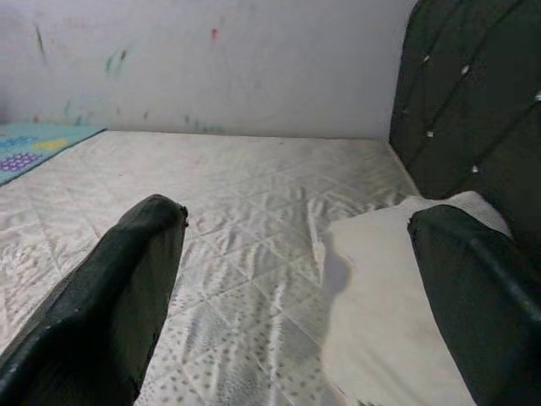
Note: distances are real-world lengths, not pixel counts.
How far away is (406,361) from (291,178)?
746 millimetres

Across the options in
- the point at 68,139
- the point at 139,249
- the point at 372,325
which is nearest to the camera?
the point at 139,249

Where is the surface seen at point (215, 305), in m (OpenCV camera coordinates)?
(-0.103, 0.192, 0.621)

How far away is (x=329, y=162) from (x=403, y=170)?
0.239m

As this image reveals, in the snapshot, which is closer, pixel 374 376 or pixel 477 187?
pixel 374 376

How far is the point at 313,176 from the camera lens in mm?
1083

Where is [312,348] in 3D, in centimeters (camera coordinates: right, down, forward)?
(6.4, 23.8, 55.1)

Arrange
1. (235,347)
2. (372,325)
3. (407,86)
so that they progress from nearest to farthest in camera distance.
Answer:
1. (372,325)
2. (235,347)
3. (407,86)

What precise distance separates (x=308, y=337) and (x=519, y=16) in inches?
25.55

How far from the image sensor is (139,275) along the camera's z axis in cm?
6.8

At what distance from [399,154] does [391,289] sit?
83.3 centimetres

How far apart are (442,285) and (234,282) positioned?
0.615 metres

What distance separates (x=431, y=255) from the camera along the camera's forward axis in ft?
0.302

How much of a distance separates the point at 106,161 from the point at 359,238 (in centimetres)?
96.1

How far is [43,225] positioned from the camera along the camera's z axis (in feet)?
2.780

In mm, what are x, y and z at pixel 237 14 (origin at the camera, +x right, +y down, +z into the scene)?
(-128, -670, 1252)

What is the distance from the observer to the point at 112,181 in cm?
105.7

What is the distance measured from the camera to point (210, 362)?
0.524 metres

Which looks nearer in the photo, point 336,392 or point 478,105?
point 336,392

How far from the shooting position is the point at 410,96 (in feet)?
3.602

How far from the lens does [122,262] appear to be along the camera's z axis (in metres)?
0.065

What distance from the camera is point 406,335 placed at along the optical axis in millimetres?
387

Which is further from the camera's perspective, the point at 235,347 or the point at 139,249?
the point at 235,347
